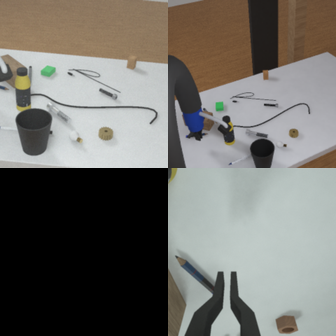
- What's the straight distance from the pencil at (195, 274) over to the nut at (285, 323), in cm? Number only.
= 20.5
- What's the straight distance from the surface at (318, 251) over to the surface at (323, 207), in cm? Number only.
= 6.0
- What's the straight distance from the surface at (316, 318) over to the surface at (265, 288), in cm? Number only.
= 16.4
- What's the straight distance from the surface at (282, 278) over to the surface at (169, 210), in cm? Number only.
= 17.5
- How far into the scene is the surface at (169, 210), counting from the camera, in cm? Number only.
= 14.0
